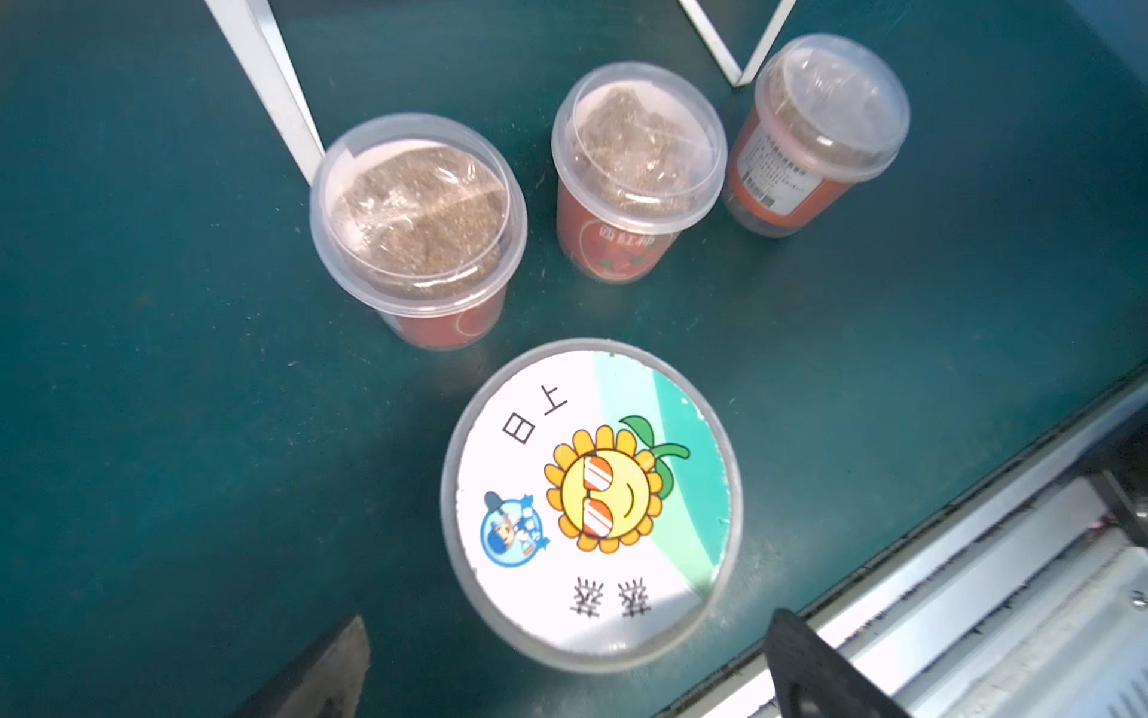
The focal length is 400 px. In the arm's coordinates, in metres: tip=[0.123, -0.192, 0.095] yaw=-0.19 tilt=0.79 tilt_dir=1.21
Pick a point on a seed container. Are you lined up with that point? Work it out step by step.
Seed container: pixel (589, 497)
Spot straight below the gripper: (565, 613)
Offset right in the image ≈ 0.006 m
Offset up in the image ≈ 0.025 m
Image right, in the arm's axes = (cos(yaw), sin(yaw)) = (cos(-0.19), sin(-0.19)) = (0.982, -0.189)
Image up, in the arm's axes = (-sin(yaw), cos(yaw)) = (0.189, 0.982)
Move = offset right × image right + offset up × image up = 0.006 × (0.982, -0.189) + 0.025 × (0.189, 0.982) = (0.011, 0.023) m
Target = tip + move = (0.123, -0.192) + (0.011, 0.023) = (0.134, -0.169) m
Length of the move = √(0.011² + 0.023²) = 0.025 m
Lined up (within 0.02 m)? 0.025 ≥ 0.02, so no
